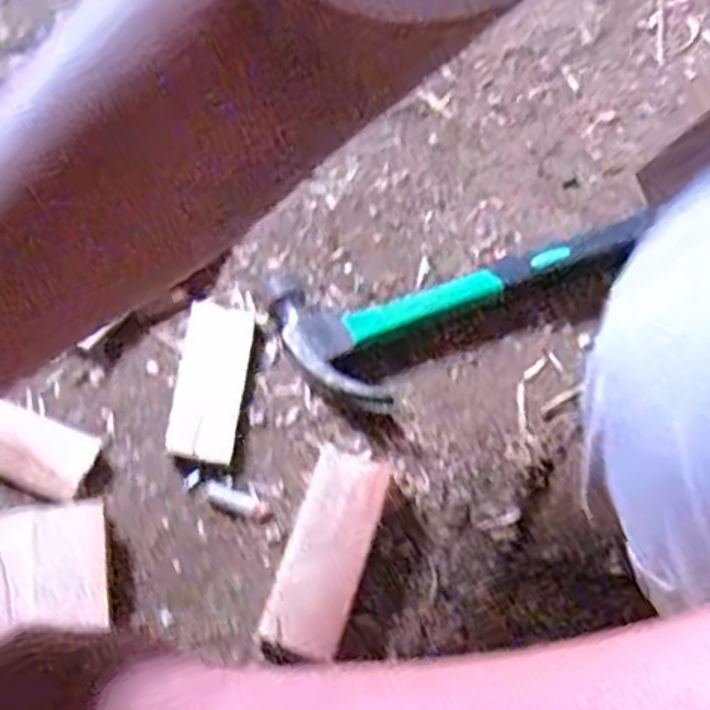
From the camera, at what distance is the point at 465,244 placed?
20.80 inches

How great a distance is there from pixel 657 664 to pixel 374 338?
0.949 ft

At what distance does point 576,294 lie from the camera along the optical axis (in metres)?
0.507

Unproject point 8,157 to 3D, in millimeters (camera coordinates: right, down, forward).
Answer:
(-116, -65, 284)

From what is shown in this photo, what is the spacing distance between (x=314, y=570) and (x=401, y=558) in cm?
4.7

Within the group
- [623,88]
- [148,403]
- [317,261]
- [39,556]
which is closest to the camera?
[39,556]

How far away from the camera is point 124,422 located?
17.68 inches

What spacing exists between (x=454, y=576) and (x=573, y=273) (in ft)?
0.623

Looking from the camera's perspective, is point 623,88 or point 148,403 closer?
point 148,403

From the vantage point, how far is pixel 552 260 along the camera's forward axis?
0.506 metres

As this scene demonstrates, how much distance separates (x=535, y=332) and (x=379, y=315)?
0.292ft

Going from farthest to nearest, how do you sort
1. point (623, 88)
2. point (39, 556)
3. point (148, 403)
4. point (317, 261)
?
point (623, 88) > point (317, 261) > point (148, 403) > point (39, 556)

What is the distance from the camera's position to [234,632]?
40.1 cm

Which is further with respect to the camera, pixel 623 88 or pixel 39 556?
pixel 623 88

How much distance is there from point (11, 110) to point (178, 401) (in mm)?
197

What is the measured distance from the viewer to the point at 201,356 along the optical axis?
1.541 ft

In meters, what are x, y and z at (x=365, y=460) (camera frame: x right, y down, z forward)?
(0.004, 0.055, 0.439)

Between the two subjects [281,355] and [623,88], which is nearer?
[281,355]

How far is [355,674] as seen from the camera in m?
0.230

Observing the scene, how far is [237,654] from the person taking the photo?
39.8cm

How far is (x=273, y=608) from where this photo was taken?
39.4 cm

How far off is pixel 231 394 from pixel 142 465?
0.062 metres

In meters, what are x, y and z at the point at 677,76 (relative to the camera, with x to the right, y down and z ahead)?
(0.208, -0.179, 0.615)
